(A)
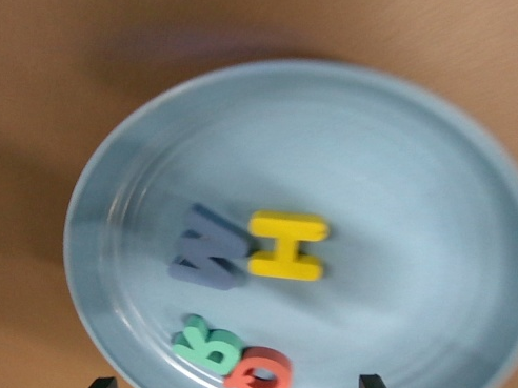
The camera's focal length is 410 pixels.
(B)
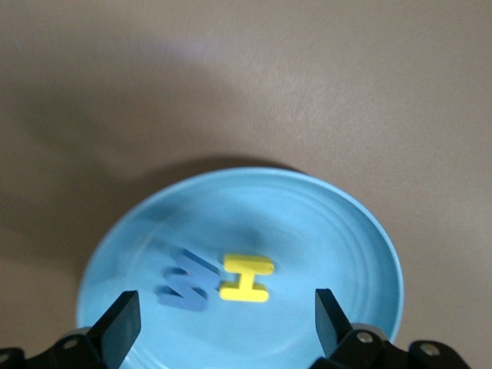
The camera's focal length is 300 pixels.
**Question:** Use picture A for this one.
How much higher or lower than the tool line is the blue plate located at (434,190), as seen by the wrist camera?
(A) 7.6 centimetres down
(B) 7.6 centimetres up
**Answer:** B

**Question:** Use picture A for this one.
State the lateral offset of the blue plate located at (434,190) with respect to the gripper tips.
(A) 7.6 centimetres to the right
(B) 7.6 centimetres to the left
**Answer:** A

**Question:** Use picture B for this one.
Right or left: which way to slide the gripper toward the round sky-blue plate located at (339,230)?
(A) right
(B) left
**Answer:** A

